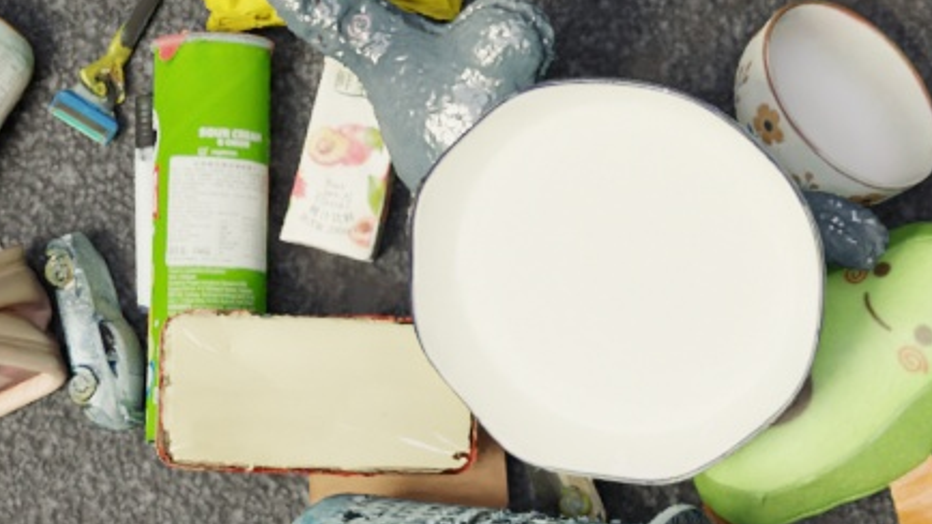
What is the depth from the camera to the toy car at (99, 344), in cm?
114.5
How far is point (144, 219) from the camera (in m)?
1.154
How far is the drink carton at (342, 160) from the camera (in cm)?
111.9
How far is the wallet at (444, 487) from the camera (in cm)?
110.3
